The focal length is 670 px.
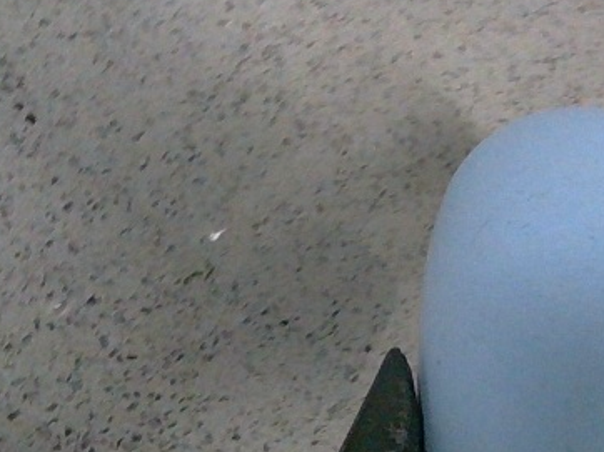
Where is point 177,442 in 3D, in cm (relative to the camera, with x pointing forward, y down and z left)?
(17.7, 5.7, 3.3)

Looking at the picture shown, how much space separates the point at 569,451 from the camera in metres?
0.059

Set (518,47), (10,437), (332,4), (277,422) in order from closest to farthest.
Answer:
(10,437) → (277,422) → (332,4) → (518,47)

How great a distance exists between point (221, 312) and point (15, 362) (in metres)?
0.052

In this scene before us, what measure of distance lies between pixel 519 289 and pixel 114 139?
0.134 m

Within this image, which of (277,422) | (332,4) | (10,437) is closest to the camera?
(10,437)

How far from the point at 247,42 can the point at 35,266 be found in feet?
0.286

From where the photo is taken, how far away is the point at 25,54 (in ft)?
0.591

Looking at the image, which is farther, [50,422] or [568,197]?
[50,422]

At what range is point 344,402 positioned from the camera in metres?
0.193

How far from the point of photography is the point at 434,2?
22.6cm

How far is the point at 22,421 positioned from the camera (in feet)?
0.544

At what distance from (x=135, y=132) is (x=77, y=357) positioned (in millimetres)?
62

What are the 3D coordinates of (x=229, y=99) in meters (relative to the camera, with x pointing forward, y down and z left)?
(0.196, -0.036, 0.021)

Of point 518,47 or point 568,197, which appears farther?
point 518,47

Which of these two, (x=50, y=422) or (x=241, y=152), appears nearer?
(x=50, y=422)

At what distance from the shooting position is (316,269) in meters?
0.197

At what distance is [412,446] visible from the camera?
0.075m

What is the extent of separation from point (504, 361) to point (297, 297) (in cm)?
12.3

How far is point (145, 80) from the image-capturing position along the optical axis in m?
0.189

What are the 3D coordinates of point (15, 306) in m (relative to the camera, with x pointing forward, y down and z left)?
(0.169, 0.020, 0.071)

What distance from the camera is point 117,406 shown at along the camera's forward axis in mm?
173

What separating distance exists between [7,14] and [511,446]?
170mm
